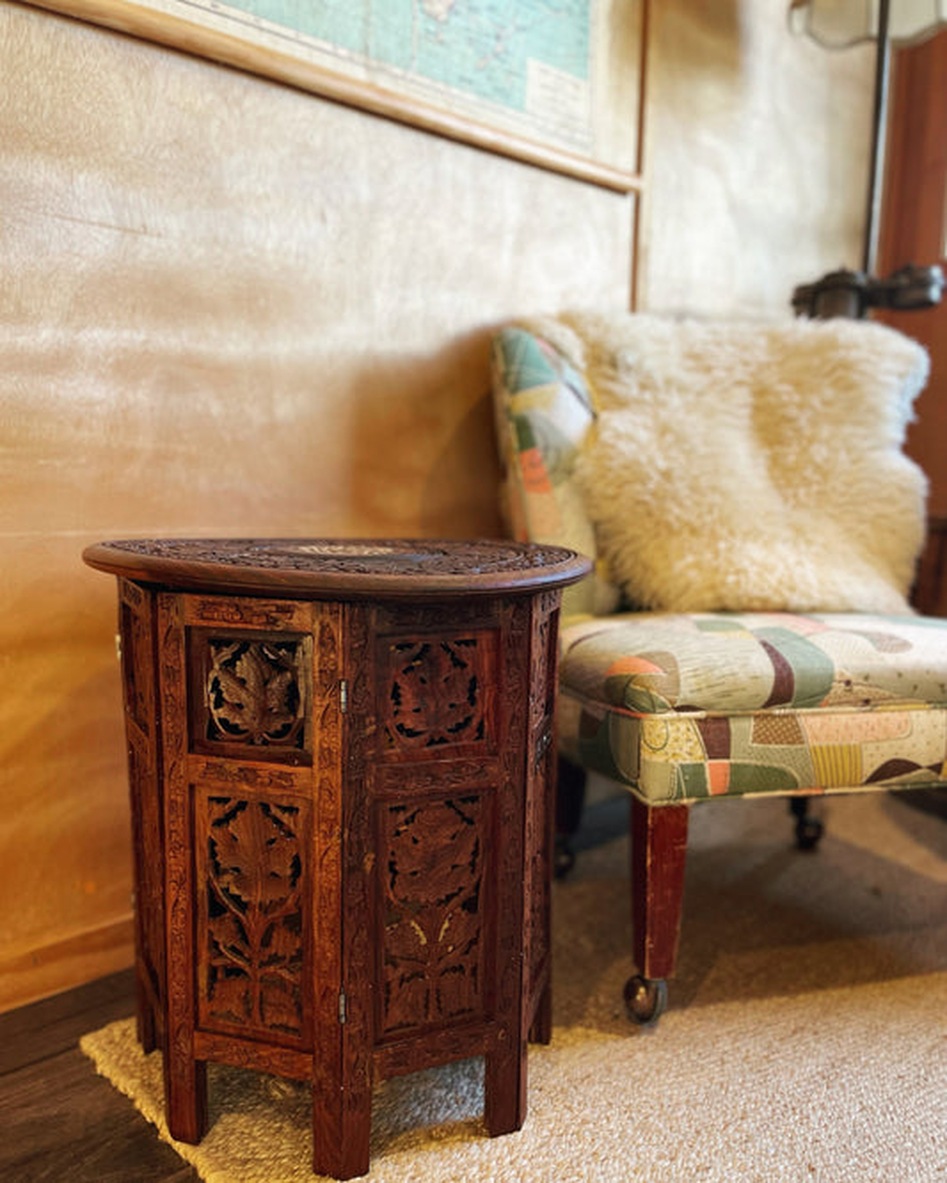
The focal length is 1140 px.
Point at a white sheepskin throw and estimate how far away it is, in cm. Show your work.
Location: (750, 460)
Edge pixels: (533, 325), (921, 524)
Apparent span = √((921 − 533)² + (524 − 325)²) = 436 px
Actual span ≈ 58.1 cm
Depth = focal length × actual span ÷ apparent span = 1140 × 58.1 ÷ 436 = 151.9 cm
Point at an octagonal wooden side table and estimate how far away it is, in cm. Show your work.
Location: (340, 816)
Edge pixels: (334, 544), (345, 1173)
Apparent span = √((345 − 334)² + (1173 − 544)²) = 629 px
Actual span ≈ 54.0 cm
Depth = focal length × actual span ÷ apparent span = 1140 × 54.0 ÷ 629 = 97.9 cm
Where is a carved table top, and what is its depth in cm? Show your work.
Location: (342, 567)
Edge pixels: (82, 556), (590, 567)
Apparent span = √((590 − 82)² + (567 − 556)²) = 508 px
Actual span ≈ 42.5 cm
Depth = focal length × actual span ÷ apparent span = 1140 × 42.5 ÷ 508 = 95.4 cm
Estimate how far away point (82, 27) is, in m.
1.185
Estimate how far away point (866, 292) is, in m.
1.769
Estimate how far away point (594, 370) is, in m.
1.531
